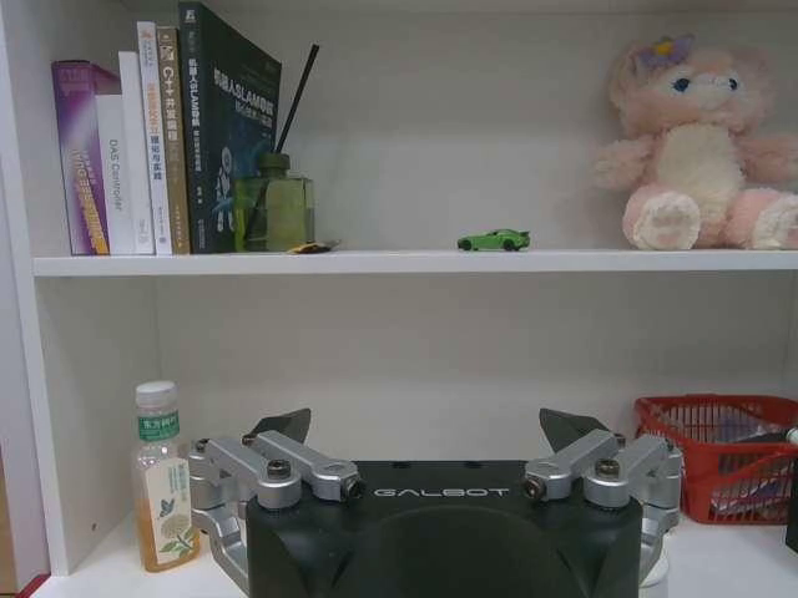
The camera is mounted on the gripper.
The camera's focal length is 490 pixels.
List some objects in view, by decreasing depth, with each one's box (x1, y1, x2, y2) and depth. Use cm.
red plastic basket: [635, 395, 798, 524]; 58.6 cm
green glass diffuser bottle: [237, 153, 314, 252]; 58.4 cm
pink plush toy: [595, 36, 798, 250]; 58.3 cm
dark green book: [180, 1, 282, 253]; 56.5 cm
green toy car: [458, 229, 530, 252]; 54.3 cm
white book: [96, 95, 136, 255]; 51.4 cm
white book: [118, 51, 155, 254]; 51.0 cm
purple box: [52, 61, 120, 254]; 51.0 cm
brown book: [157, 26, 191, 254]; 49.9 cm
white book: [137, 21, 172, 254]; 49.8 cm

